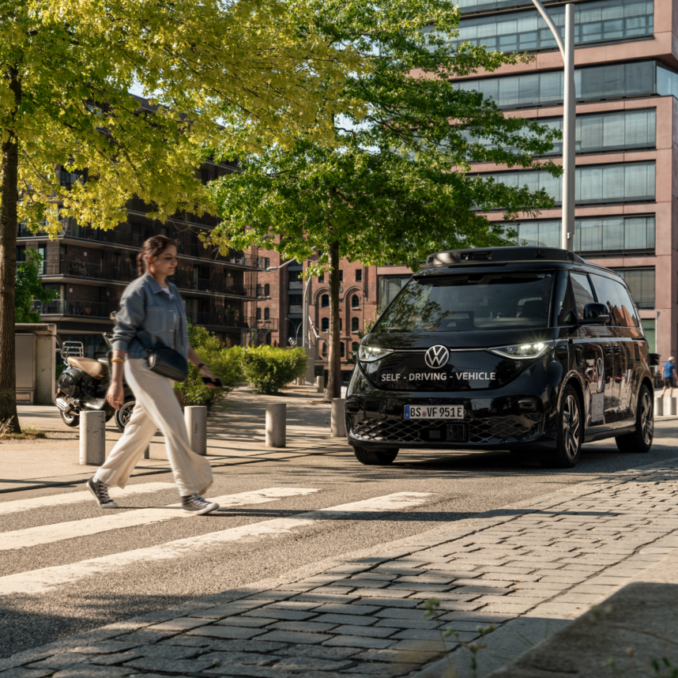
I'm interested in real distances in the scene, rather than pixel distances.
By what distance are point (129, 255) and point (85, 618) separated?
232 feet

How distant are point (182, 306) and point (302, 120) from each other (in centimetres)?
793

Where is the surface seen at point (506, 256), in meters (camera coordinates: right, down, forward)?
(1.82, -0.90, 10.88)

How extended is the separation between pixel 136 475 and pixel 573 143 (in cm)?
1174

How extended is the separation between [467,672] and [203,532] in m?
3.51

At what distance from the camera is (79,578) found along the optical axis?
4.96m

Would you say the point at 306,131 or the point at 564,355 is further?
the point at 306,131

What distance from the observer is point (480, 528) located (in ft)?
20.7

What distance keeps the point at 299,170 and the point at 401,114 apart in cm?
311

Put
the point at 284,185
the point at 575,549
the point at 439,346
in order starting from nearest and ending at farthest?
1. the point at 575,549
2. the point at 439,346
3. the point at 284,185

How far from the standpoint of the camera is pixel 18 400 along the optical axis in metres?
21.1

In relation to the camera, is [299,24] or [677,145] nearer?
[299,24]

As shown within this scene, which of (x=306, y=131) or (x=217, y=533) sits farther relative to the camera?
(x=306, y=131)

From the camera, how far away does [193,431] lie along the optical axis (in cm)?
1153

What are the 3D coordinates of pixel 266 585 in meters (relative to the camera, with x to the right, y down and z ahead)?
(-0.34, 1.15, 4.70)

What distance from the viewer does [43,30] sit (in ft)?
41.3

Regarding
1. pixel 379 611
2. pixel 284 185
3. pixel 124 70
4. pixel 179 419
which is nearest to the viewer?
pixel 379 611

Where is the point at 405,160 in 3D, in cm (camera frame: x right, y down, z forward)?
(155, -412, 2322)

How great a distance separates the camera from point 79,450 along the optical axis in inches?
470

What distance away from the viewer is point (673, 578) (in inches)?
165

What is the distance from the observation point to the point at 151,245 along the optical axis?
282 inches

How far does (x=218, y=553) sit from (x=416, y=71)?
44.0 m

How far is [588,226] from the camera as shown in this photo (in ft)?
206
